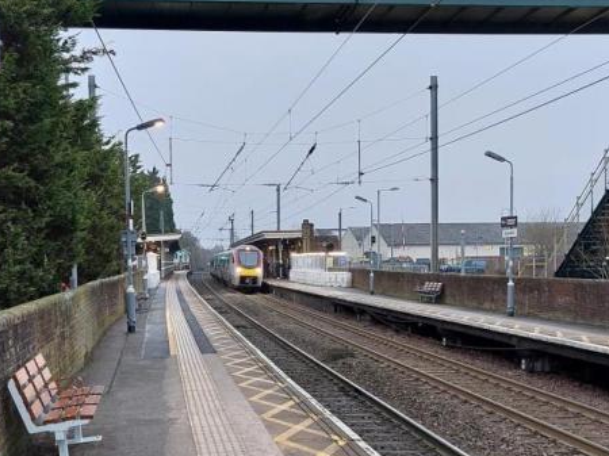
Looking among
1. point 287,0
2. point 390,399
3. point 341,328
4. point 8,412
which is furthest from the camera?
point 341,328

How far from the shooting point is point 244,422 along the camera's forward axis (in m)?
9.91

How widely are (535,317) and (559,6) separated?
8102 millimetres

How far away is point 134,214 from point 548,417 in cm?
3856

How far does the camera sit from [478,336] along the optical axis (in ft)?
68.5

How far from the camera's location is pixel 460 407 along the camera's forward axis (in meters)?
12.5

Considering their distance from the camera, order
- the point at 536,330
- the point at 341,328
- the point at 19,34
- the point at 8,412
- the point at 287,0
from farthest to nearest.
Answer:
1. the point at 341,328
2. the point at 287,0
3. the point at 536,330
4. the point at 19,34
5. the point at 8,412

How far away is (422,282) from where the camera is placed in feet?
99.0

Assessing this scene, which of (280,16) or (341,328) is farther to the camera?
(341,328)

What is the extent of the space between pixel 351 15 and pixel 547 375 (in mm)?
11253

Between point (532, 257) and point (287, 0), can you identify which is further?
point (532, 257)

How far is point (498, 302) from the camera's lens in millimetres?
23786

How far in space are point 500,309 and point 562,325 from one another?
4.05m

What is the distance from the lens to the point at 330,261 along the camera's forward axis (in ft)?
151

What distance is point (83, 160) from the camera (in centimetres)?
1604

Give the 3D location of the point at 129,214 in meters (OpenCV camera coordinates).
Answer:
(-5.72, -0.41, 26.08)

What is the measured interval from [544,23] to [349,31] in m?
5.47

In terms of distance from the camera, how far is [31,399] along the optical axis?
7.46 meters

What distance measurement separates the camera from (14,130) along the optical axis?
36.1 feet

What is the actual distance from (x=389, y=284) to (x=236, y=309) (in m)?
7.19

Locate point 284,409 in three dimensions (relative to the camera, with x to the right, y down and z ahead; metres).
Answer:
(-0.28, 2.53, 10.98)

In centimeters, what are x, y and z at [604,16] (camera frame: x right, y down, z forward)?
(821, -575, 2259)

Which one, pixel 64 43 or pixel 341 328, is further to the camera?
pixel 341 328
